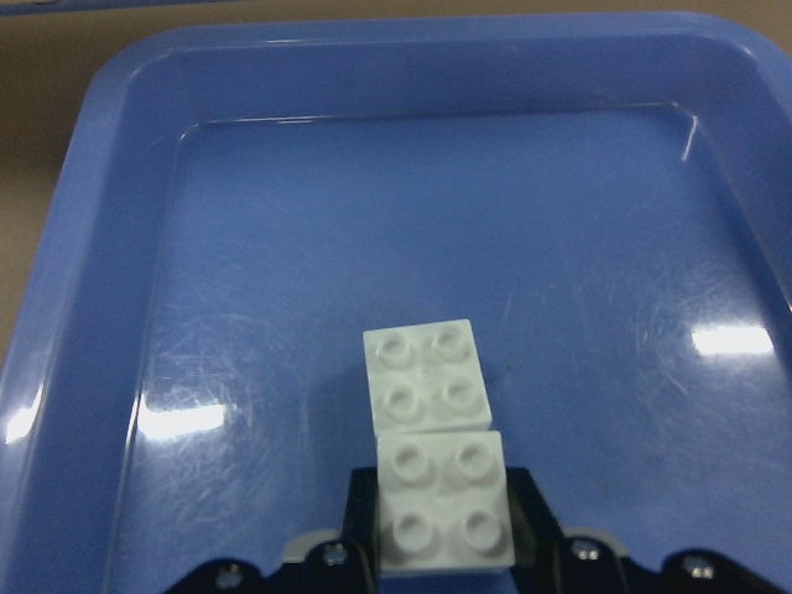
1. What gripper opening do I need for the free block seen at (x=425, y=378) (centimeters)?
About 3 centimeters, judging by the image.
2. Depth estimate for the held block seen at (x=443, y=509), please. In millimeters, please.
The held block seen at (x=443, y=509) sits about 140 millimeters away.
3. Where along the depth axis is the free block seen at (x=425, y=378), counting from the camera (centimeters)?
Roughly 16 centimeters from the viewpoint.
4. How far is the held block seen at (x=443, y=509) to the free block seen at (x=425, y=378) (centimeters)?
Close to 4 centimeters.
